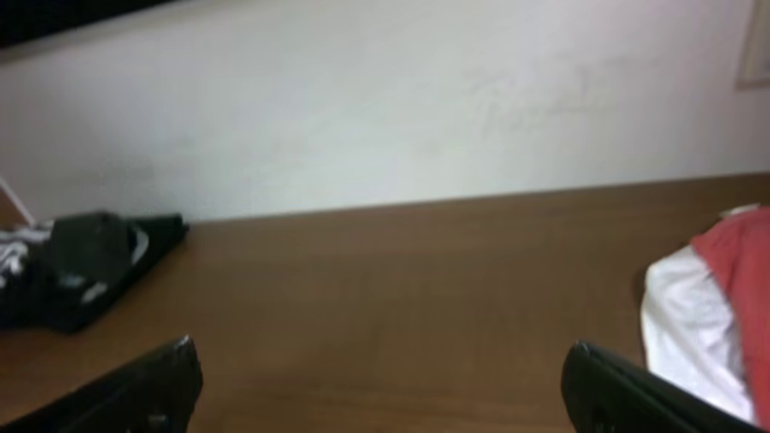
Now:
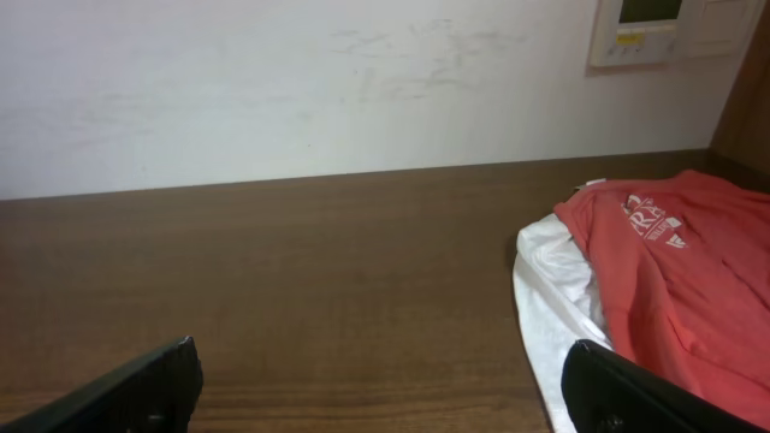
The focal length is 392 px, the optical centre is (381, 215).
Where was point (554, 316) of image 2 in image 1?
[685, 361]
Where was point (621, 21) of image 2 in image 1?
out of view
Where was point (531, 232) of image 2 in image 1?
[662, 268]
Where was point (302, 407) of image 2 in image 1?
[452, 416]
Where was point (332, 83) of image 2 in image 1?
[459, 119]
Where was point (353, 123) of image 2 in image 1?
[478, 152]
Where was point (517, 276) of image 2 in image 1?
[646, 314]
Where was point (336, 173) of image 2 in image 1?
[461, 197]
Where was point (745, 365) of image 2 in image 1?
out of view
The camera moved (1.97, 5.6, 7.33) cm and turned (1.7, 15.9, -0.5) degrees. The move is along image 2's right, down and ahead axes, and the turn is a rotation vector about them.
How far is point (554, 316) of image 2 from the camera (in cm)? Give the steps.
Match in image 1: (685, 361)
Lens distortion: small
Corrected for the turn = (685, 361) rotated by (-1.7, -15.9, 0.5) degrees = (540, 353)
Shift in y = 353 - 316 = 37 px
Pixels from centre = 353 - 215 = 138 px
Depth = (focal length * move down - pixels from centre * move ahead) / shift = (392 * 5.6 - 138 * 7.33) / 37 = (2195.2 - 1011.54) / 37 = 1183.66 / 37 = 32.0 cm
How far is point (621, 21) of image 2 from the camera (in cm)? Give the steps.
Match in image 1: out of view, so can't triangulate
Estimated depth: about 53.0 cm
